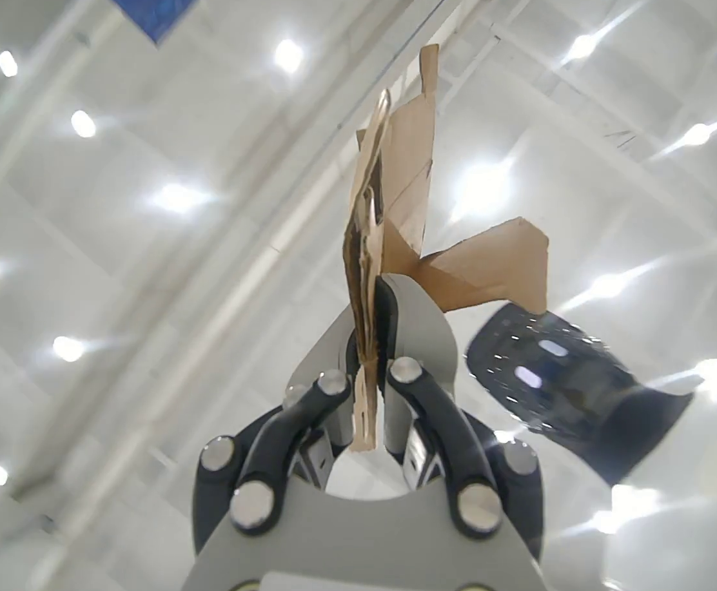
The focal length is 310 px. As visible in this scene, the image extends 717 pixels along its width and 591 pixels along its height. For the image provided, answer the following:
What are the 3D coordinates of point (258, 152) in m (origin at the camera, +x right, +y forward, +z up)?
(-1.410, 4.476, 2.092)

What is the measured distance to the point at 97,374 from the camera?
13.889 ft

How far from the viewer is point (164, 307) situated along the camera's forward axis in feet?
14.665

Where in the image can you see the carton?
(386, 196)

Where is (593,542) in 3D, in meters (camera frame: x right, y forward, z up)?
(3.063, 3.709, -3.210)

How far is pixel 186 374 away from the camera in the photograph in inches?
178.38

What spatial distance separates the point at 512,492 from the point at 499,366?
44.2 centimetres

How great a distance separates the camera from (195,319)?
4655 mm

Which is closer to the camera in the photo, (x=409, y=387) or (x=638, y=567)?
(x=409, y=387)

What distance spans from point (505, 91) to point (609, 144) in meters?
1.720

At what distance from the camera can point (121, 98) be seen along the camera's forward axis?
3.510 m

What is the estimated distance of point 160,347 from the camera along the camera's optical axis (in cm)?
458.8

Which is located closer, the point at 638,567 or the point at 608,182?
the point at 638,567

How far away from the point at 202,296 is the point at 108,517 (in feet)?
12.499

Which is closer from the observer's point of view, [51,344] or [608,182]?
[51,344]

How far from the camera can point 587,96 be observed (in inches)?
169.39

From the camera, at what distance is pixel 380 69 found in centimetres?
490.8

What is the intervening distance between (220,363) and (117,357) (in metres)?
1.420
